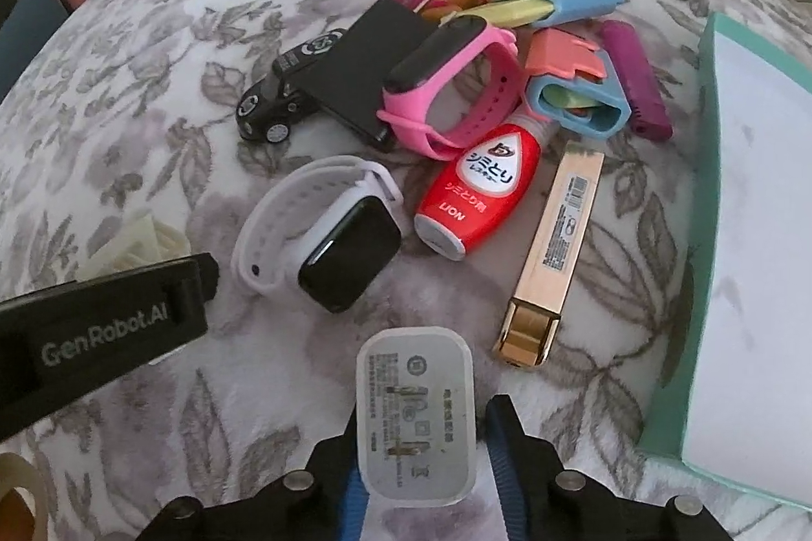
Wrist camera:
Side to side, the width of the white plug adapter is about 0.027 meters.
Of the purple lighter and the white plug adapter, the one sitting further away is the purple lighter.
A string stretched from the white plug adapter at (416, 418) to the purple lighter at (636, 79) would measure 0.177 meters.
